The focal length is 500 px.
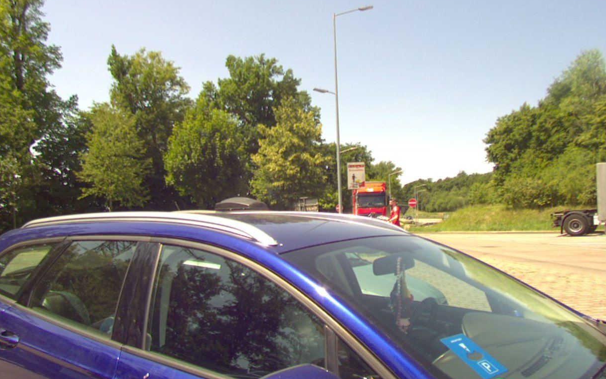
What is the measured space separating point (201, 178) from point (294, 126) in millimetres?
12389

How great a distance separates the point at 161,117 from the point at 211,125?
16.8m

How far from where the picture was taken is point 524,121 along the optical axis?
4818 centimetres

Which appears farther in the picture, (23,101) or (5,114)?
(23,101)

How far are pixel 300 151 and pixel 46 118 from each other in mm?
24458

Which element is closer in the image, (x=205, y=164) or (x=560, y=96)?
(x=205, y=164)

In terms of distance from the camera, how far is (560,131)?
49.9 m

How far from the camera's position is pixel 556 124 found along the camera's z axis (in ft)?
166

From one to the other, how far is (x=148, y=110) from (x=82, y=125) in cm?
729

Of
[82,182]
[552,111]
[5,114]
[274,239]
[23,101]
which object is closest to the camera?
[274,239]

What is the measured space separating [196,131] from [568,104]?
32.1m

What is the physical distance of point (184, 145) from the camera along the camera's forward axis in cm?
3484

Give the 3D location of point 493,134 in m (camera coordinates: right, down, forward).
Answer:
(18.68, -5.28, 51.18)

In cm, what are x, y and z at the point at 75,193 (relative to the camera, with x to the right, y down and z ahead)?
(-1728, 29, 3639)

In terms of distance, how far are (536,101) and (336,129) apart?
32574mm

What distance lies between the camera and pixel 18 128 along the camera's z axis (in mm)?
26944

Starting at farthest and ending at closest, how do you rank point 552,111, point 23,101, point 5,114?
point 552,111
point 23,101
point 5,114

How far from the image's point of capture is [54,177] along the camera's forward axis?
3966 centimetres

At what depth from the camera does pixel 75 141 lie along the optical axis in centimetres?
3800

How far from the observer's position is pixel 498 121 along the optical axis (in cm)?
5384

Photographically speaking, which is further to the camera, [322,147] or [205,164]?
[205,164]

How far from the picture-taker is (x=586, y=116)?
46.9 metres

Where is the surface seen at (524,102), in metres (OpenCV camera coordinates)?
(21.16, -8.11, 50.24)
